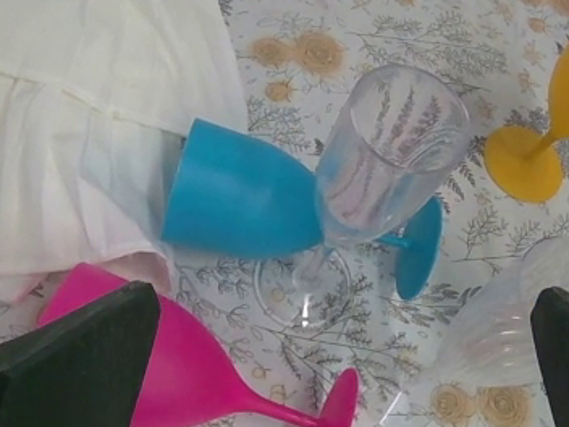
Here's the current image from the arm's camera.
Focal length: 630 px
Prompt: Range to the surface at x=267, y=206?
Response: roughly 38.2 cm

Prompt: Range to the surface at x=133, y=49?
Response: roughly 45.0 cm

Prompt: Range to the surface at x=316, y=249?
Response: roughly 45.0 cm

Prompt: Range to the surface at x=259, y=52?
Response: roughly 51.6 cm

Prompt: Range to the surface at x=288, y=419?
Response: roughly 35.7 cm

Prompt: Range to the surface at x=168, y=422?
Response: roughly 33.8 cm

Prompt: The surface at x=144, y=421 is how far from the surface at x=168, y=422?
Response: roughly 1.3 cm

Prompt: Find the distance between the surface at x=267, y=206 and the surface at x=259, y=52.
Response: roughly 18.4 cm

